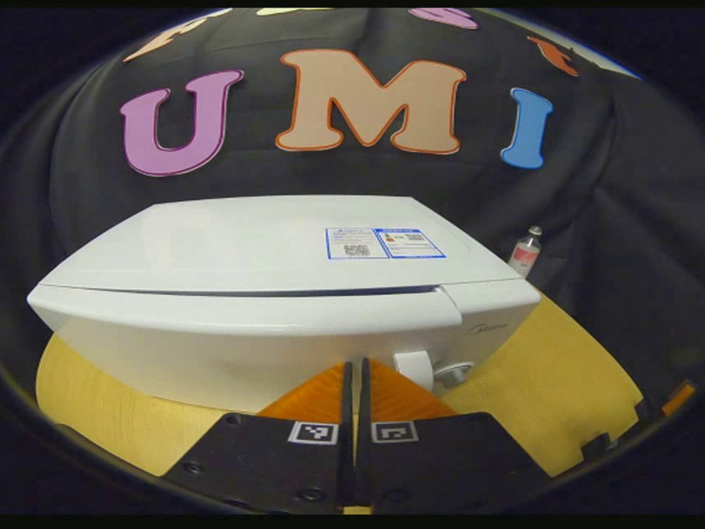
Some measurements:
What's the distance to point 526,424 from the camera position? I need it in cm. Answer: Roughly 23.0 centimeters.
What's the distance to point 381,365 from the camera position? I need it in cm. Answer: Roughly 13.0 centimeters.
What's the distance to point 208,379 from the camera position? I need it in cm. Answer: Roughly 14.5 centimeters.
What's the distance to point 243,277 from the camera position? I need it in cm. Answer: Roughly 14.3 centimeters.
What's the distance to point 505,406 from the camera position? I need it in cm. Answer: Roughly 26.5 centimeters.
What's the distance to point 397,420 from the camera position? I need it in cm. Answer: Roughly 8.1 centimeters.
